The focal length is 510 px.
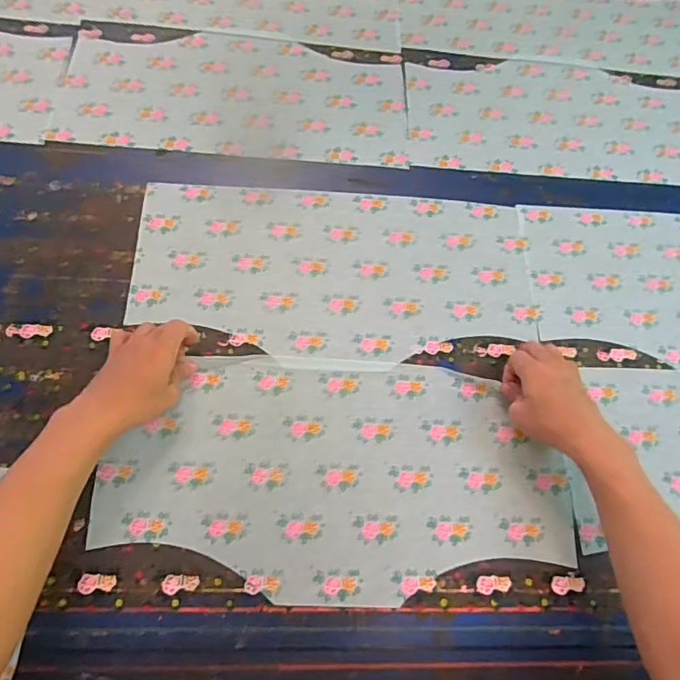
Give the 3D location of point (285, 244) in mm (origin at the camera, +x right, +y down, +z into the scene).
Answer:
(-68, -120, 637)

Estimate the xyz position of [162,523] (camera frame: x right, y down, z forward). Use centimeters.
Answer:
(-17.5, 18.0, 50.3)

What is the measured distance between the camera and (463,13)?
0.850m

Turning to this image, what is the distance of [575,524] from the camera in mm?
528

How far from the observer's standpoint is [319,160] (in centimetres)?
70.2

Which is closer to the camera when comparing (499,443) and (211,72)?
(499,443)

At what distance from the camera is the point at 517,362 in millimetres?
536

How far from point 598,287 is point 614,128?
29.1 centimetres

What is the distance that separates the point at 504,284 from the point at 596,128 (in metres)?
0.334

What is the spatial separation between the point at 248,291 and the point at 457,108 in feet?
1.424

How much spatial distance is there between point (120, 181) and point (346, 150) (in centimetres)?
30.5

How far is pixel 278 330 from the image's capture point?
0.591m

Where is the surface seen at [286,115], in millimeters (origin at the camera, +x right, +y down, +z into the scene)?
(-78, -326, 735)

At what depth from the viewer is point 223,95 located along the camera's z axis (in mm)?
742

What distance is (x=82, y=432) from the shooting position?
1.446ft

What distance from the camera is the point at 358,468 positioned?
537 millimetres

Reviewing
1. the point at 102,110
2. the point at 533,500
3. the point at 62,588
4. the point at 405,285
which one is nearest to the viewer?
the point at 62,588

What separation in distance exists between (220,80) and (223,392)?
1.591ft

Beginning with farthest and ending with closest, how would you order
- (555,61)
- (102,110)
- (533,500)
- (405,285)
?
1. (555,61)
2. (102,110)
3. (405,285)
4. (533,500)

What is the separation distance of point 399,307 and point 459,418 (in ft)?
0.493

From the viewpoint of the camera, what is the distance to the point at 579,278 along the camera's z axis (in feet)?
2.151

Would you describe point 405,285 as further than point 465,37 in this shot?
No

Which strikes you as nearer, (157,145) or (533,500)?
(533,500)
